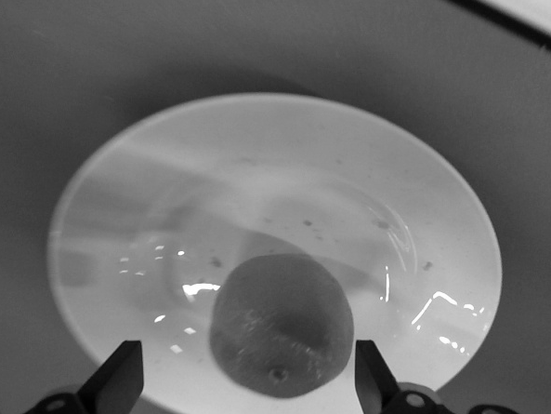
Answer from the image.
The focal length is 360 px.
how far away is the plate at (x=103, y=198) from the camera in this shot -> About 0.176m
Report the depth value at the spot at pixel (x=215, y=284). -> About 0.220m
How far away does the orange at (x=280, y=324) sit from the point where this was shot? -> About 0.166m
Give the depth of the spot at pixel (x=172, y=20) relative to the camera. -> About 0.151m
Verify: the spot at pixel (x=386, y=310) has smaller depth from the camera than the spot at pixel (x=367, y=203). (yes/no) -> No
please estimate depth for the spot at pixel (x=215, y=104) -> About 0.142m
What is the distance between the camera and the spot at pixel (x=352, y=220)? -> About 0.193m
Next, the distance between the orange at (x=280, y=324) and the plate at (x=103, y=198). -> About 0.106m
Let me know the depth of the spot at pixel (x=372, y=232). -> About 0.196m
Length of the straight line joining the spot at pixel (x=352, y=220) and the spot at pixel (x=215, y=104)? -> About 0.095m
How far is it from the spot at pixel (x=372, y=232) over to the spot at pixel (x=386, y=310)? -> About 0.054m
